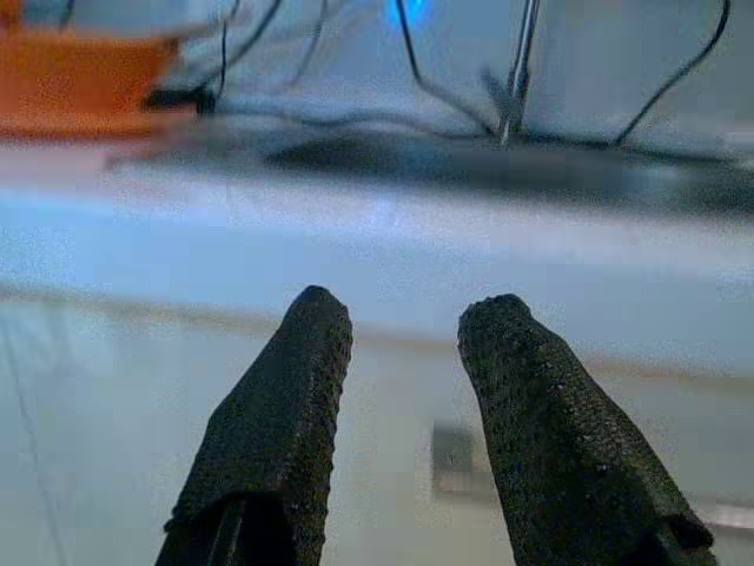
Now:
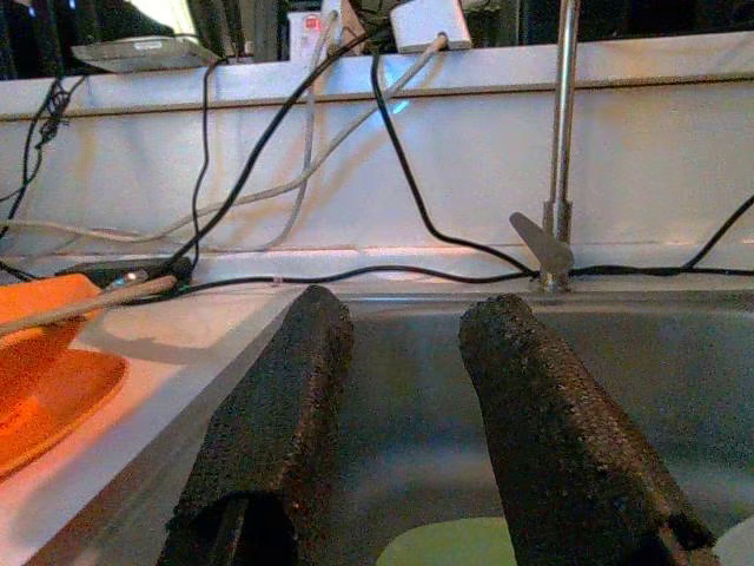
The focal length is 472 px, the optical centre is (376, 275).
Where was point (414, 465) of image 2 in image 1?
hidden
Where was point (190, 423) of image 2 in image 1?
[240, 146]
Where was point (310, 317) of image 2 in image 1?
on the gripper
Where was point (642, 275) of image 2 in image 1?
[577, 145]
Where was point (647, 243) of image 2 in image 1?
[585, 120]
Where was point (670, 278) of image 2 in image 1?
[597, 148]
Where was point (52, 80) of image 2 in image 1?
out of view
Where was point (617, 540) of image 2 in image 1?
on the gripper
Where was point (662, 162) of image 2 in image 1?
[607, 52]
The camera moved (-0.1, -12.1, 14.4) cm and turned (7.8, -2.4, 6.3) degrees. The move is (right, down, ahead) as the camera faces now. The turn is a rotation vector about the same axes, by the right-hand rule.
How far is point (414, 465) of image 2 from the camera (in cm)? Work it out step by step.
In image 1: hidden, so can't triangulate
Depth ≈ 45.6 cm
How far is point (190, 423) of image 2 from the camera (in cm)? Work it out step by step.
In image 1: (240, 146)
Lens distortion: small
Without the rotation = (240, 146) rotated by (-7.8, 2.4, -6.3) degrees = (255, 228)
Shift in y = 228 - 423 = -195 px
Pixels from centre = 228 - 275 = -47 px
Depth = (focal length × move down - pixels from centre × move ahead) / shift = (472 × (-12.1) - (-47) × 14.4) / (-195) = (-5711.2 - (-676.8)) / (-195) = -5034.4 / (-195) = 25.8 cm
